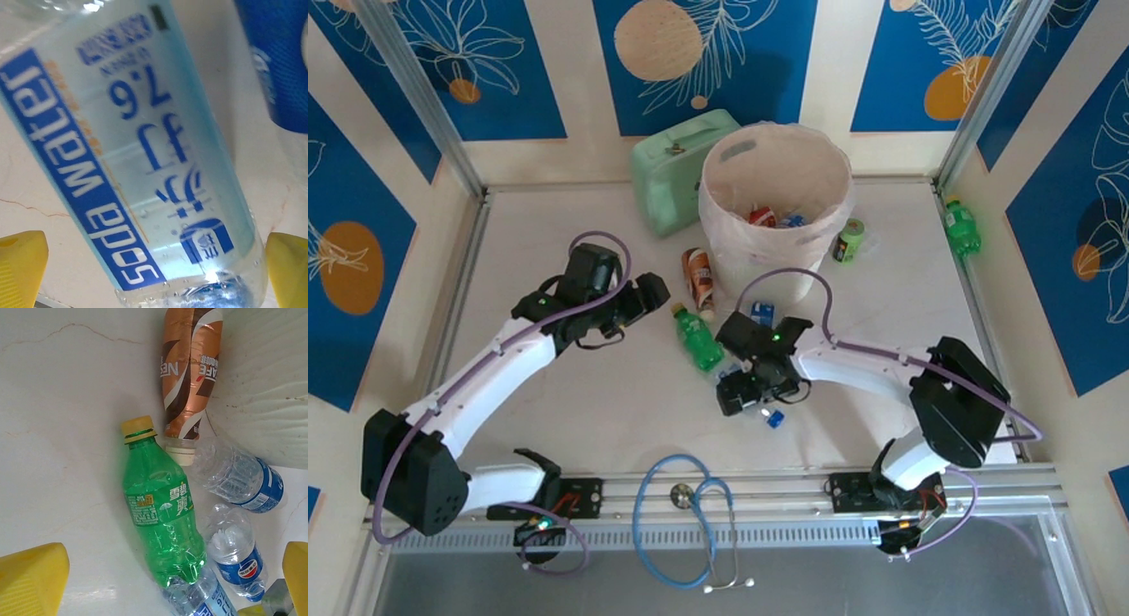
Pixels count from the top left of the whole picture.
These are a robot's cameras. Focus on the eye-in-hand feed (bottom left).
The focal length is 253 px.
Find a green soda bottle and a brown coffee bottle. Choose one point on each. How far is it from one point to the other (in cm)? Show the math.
Green soda bottle: pixel (161, 507), depth ≈ 22.1 cm
Brown coffee bottle: pixel (186, 372), depth ≈ 24.0 cm
Offset across the image ≈ 12.8 cm
Depth offset = 24.0 − 22.1 = 1.9 cm
Straight-line distance = √(offset across the image² + depth offset²) = √(12.8² + 1.9²) = 12.9 cm
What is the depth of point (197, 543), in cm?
24.5
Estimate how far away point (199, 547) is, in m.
0.247
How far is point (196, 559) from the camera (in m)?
0.244
